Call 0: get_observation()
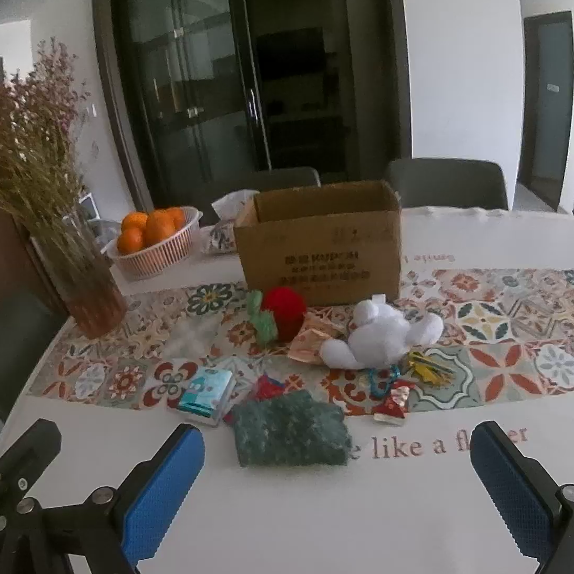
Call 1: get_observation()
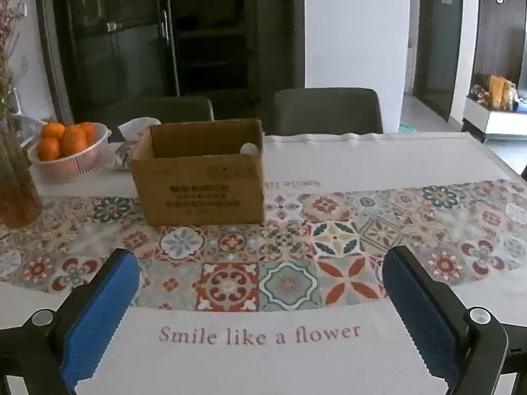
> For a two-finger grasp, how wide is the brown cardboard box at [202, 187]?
23.3 cm.
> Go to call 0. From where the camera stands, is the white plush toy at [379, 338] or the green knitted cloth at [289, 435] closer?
The green knitted cloth.
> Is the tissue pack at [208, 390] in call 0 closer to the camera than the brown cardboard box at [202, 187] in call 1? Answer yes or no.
Yes.
